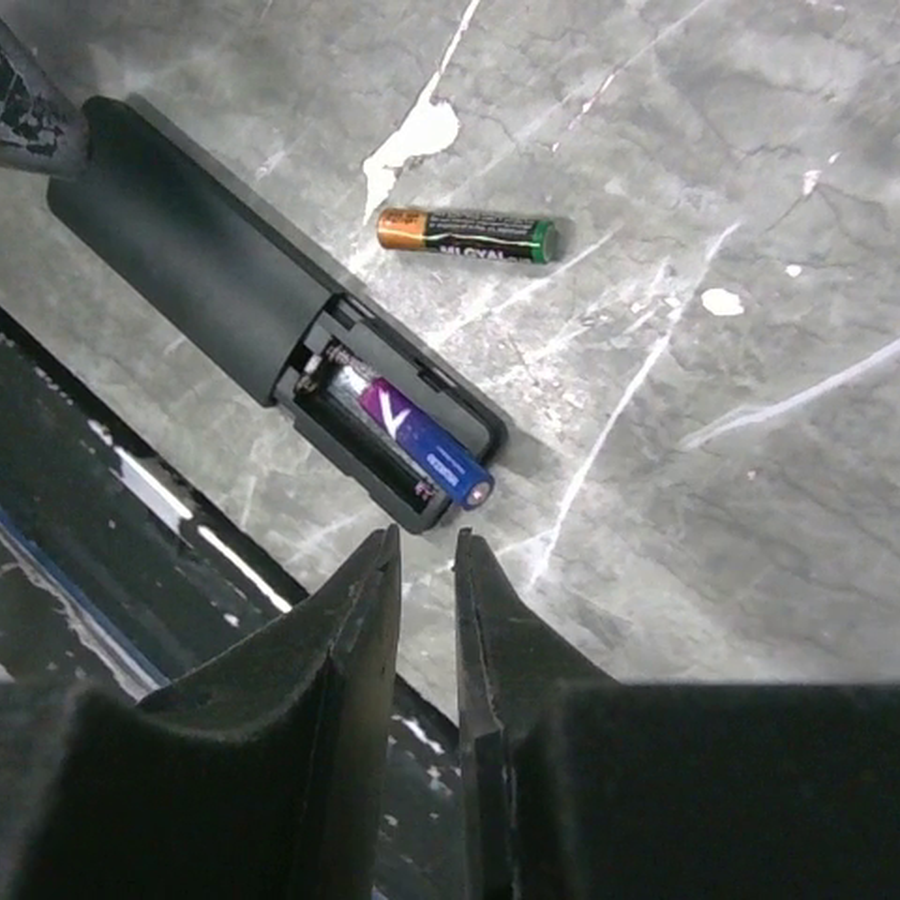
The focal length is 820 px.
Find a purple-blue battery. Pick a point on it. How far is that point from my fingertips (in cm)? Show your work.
Where the fingertips would meet: at (425, 548), depth ≈ 14.9 cm
Purple-blue battery: at (434, 449), depth ≈ 19.2 cm
Ahead = object depth - fingertip depth = 19.2 - 14.9 = 4.3 cm
Right of the fingertips ≈ 0.0 cm
Down from the fingertips ≈ -1.8 cm
Total distance = √(ahead² + right² + down²) = √(4.3² + 0.0² + (-1.8)²) = 4.7 cm
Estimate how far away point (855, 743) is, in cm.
3.2
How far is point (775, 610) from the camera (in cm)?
18.2
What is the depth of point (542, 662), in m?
0.085
